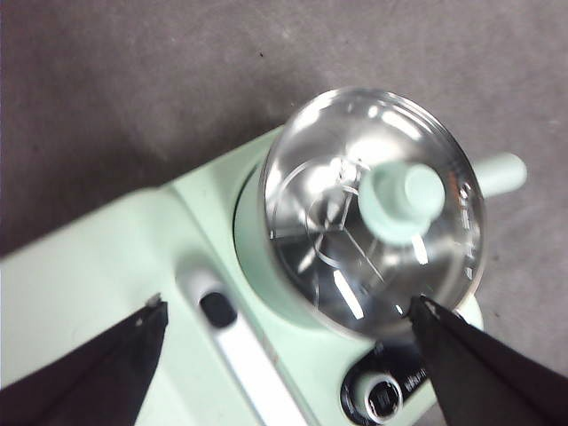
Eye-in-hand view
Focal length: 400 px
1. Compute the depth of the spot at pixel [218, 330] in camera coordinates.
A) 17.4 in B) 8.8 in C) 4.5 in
B) 8.8 in
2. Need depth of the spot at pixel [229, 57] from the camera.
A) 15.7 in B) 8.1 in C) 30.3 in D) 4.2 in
A) 15.7 in
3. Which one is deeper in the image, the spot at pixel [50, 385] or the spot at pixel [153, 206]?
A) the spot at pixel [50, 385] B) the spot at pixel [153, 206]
B) the spot at pixel [153, 206]
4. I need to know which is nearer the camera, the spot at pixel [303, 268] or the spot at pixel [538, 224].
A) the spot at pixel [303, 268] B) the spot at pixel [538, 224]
A) the spot at pixel [303, 268]
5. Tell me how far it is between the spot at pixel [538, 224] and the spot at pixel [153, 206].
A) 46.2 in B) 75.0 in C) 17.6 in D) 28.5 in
C) 17.6 in
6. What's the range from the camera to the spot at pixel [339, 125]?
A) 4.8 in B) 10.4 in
B) 10.4 in
